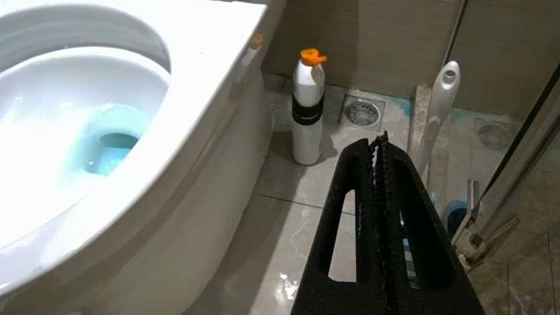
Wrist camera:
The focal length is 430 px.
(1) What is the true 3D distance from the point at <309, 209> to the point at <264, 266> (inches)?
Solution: 5.9in
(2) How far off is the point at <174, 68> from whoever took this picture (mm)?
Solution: 526mm
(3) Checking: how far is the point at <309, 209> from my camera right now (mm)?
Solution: 879mm
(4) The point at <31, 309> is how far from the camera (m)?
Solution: 0.401m
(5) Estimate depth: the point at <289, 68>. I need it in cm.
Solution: 109.6cm
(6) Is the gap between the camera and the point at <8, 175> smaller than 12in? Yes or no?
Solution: No
